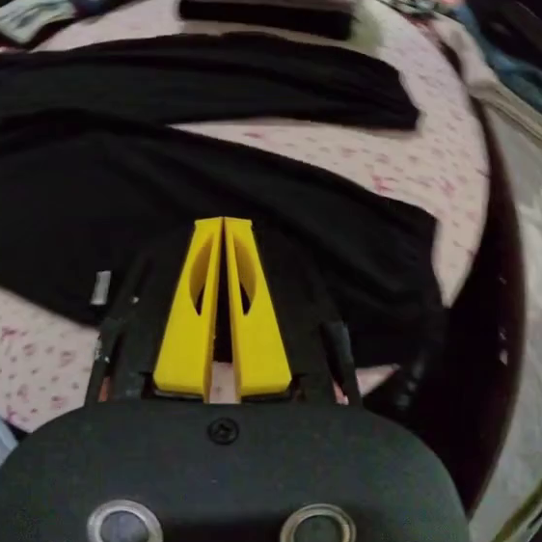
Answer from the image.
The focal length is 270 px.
How far does the camera sit from the surface at x=348, y=177 in inches? A rough figure will do.
11 in
Compute the depth of the surface at x=322, y=187 in camera coordinates. Report lengths in inches. A rough figure will do.
10 in
What distance is the surface at x=436, y=84 from the camera at in inches? A rough figure will do.
13 in
Depth reading at the surface at x=412, y=246 in inches? A rough figure will do.
10 in
For this image, is the camera closer to the surface at x=374, y=37 or not, when compared with the surface at x=362, y=343? Reply YES or NO.
NO
Give me the depth of the surface at x=8, y=155. Report lengths in inches. A rough figure will do.
9 in
